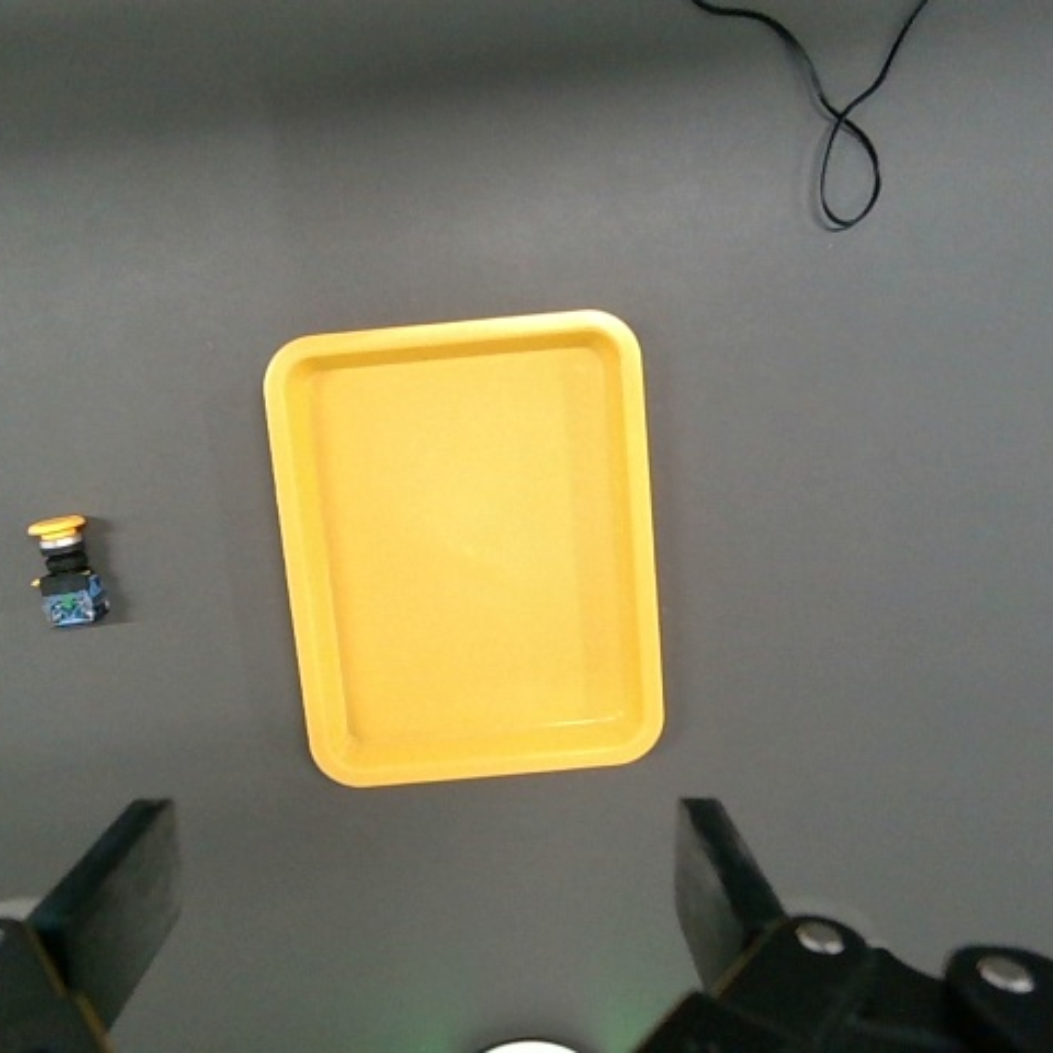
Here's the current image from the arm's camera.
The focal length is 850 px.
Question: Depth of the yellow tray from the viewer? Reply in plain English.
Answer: Estimated at 632 millimeters.

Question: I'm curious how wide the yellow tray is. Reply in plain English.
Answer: Probably around 264 millimeters.

